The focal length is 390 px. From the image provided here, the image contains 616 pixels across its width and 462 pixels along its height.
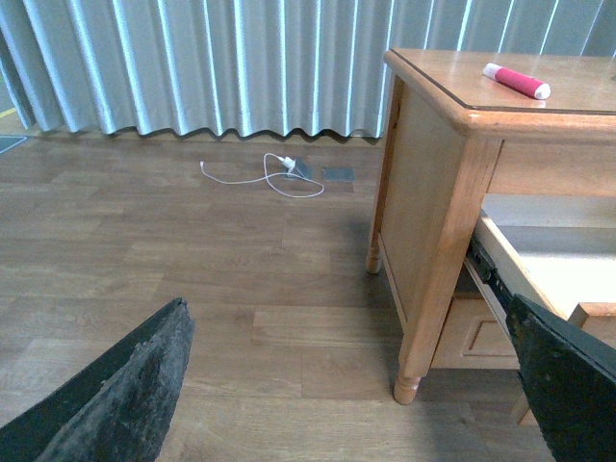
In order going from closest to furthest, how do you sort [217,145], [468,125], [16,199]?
[468,125], [16,199], [217,145]

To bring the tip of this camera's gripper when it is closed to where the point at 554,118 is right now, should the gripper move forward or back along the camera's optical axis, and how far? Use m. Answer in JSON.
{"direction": "forward", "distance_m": 0.259}

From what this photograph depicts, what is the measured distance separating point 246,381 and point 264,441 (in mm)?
116

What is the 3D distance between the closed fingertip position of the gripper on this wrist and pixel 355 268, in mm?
890

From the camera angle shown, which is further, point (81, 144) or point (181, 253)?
point (81, 144)

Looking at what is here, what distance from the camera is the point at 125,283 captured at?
90.6 centimetres

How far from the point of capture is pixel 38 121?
5.385 ft

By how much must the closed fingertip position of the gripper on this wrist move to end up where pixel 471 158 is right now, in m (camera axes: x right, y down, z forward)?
(0.158, -0.101, 0.288)

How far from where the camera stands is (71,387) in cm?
6.7

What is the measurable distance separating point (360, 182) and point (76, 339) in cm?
99.9

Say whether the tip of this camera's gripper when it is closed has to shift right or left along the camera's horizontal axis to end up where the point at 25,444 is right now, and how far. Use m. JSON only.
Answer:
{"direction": "left", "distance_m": 0.052}

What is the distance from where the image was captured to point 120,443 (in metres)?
0.073

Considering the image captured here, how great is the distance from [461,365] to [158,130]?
1.594 meters

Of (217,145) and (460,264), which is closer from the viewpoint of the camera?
(460,264)

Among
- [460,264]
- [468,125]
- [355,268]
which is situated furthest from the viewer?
[355,268]

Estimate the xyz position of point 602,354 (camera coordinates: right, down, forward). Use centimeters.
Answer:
(5.9, 2.4, 7.6)

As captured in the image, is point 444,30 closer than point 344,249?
No

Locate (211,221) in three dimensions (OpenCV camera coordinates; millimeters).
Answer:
(-286, -43, 1139)

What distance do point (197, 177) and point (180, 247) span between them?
0.436 meters

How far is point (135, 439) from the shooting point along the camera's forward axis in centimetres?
7.7

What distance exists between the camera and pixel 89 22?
1434 millimetres

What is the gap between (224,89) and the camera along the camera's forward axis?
1.584m

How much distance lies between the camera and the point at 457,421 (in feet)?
2.084

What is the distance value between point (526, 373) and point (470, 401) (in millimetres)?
670

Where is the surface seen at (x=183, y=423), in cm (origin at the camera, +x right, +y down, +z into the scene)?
(-20.2, 30.5, 62.1)

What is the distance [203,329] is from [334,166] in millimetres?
910

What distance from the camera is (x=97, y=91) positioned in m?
1.549
